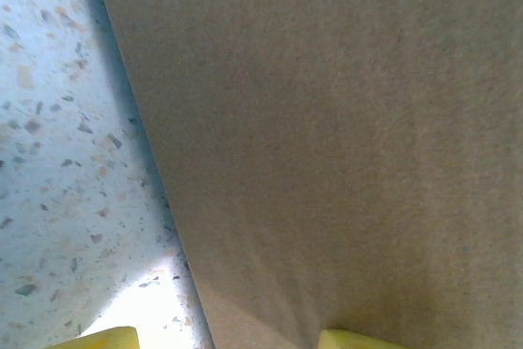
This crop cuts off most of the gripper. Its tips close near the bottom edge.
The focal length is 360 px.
To center the gripper's aim on the paper box seen at column 346, row 156, which vertical direction in the camera picture? up
side-to-side offset of the paper box seen at column 346, row 156 from fingertips
(Unit: cm) right: 2 cm
